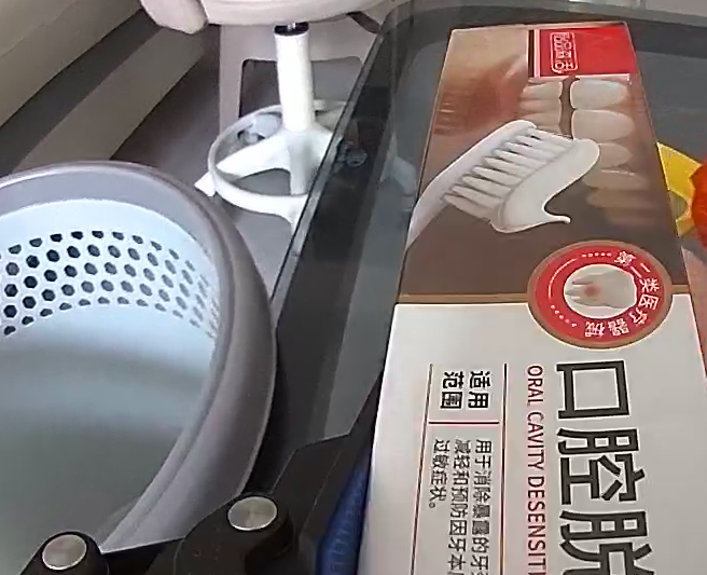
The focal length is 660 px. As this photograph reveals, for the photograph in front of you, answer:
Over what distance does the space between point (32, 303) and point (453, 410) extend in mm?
342

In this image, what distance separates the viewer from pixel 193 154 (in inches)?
46.16

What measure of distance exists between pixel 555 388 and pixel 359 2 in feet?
2.33

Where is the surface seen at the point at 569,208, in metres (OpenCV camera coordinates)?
(0.042, -0.015, 0.123)

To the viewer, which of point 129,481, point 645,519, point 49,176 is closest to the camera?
point 645,519

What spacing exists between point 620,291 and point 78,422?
0.39 m

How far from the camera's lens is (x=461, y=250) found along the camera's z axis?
12.3 centimetres

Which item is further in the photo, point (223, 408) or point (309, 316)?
point (309, 316)

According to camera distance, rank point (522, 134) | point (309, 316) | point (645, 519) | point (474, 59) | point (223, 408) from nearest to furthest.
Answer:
point (645, 519), point (522, 134), point (474, 59), point (223, 408), point (309, 316)

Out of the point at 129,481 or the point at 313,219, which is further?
the point at 129,481

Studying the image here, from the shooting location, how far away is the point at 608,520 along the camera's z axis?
0.08 metres

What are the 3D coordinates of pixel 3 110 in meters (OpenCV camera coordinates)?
(-0.413, -0.180, 0.661)

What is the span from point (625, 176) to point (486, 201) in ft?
0.10

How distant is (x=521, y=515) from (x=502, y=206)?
6.4 cm

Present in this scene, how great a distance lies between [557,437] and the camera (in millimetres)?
93

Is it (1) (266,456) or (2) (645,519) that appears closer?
(2) (645,519)

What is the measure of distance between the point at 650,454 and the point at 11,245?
0.36m

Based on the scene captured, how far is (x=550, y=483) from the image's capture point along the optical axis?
89 millimetres

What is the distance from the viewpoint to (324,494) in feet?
0.30

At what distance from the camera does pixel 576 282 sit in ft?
0.36

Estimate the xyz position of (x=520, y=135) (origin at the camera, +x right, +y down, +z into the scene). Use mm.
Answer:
(36, -34, 140)

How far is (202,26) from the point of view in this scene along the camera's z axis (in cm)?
71.5

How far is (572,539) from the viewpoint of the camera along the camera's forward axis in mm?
82
